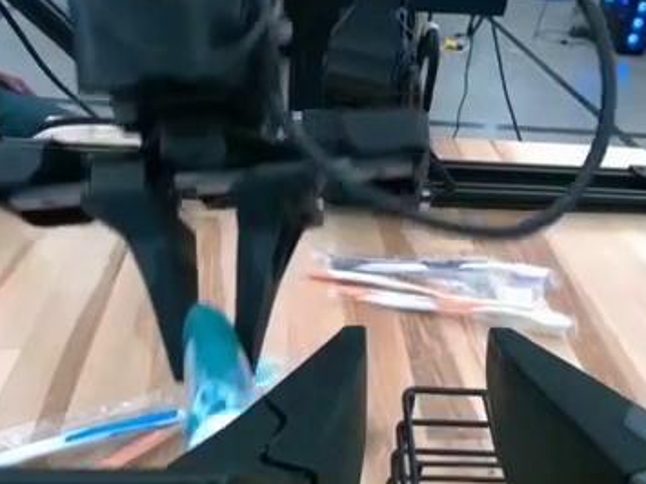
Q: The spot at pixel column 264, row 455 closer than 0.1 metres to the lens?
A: Yes
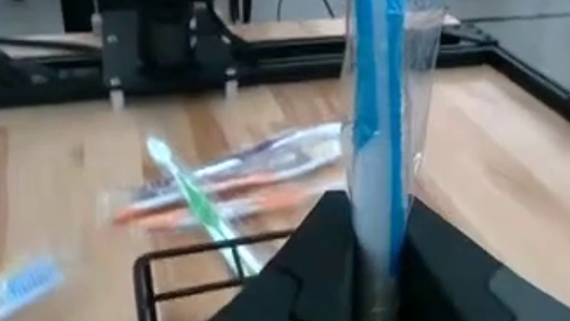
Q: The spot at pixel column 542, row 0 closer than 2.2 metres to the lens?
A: No
